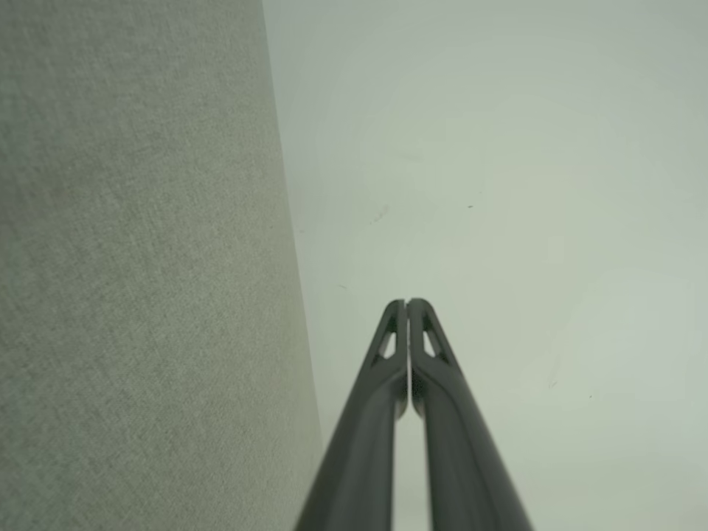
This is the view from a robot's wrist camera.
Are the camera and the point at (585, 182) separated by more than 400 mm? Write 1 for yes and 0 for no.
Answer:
1
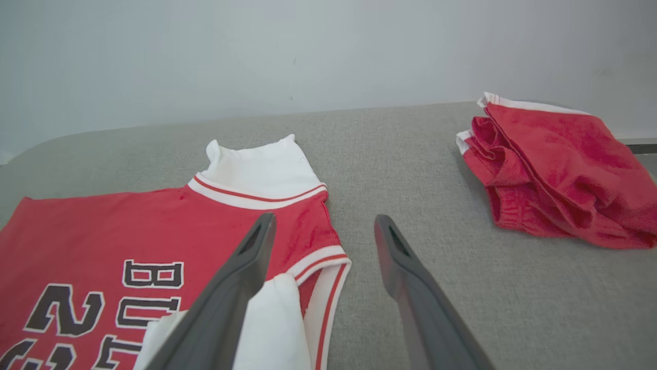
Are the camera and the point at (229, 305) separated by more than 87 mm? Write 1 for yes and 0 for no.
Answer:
0
